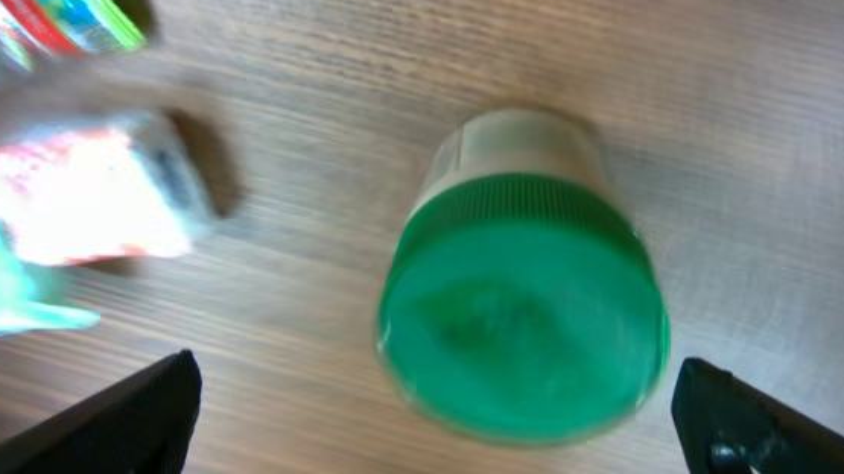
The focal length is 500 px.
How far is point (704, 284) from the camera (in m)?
0.19
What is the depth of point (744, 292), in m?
0.19
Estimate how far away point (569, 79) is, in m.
0.17
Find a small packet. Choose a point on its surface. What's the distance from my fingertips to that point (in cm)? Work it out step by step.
Where the fingertips would meet: pixel (435, 379), depth ≈ 9.5 cm
Small packet: pixel (92, 190), depth ≈ 17.8 cm
Ahead = object depth - fingertip depth = 17.8 - 9.5 = 8.3 cm
Right of the fingertips ≈ -12.5 cm
Down from the fingertips ≈ -3.8 cm
Total distance = sqrt(ahead^2 + right^2 + down^2) = sqrt(8.3^2 + (-12.5)^2 + (-3.8)^2) = 15.5 cm
